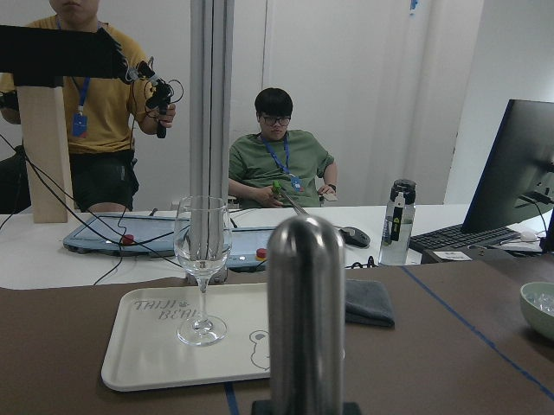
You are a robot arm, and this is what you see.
What depth would a depth sensor at the camera report for pixel (x=443, y=358)? Report lengths in m. 0.56
I want to know how far pixel (x=309, y=205) is from the camera. Report lengths in m. 2.07
In this picture, how far from the camera is pixel (x=404, y=232)? Report lengths in m. 1.00
is pixel (x=200, y=43) more distant from the lens than pixel (x=447, y=26)
Write 1 for yes and 0 for no. 0
Depth estimate for pixel (x=272, y=118), please. Report lengths in m. 2.06
In this photo, does pixel (x=415, y=15) lie less than 4 m from the point the shot was taken from? Write 1 for yes and 0 for no. 1
